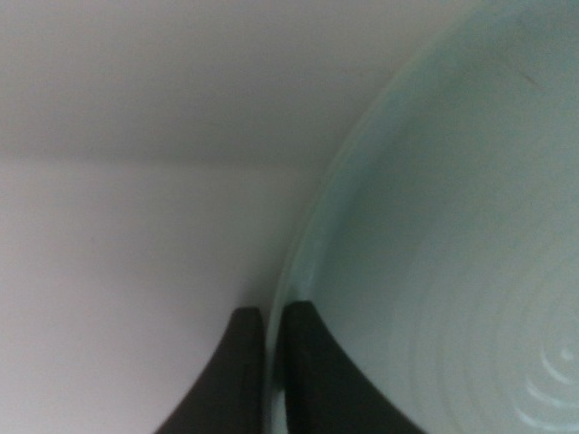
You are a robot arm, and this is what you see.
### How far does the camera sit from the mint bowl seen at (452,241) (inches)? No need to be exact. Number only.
5

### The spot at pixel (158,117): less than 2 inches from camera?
No.

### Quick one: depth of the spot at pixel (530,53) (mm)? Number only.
114

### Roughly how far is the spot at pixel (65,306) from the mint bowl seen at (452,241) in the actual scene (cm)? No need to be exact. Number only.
8

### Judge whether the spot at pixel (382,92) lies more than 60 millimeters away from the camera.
Yes.

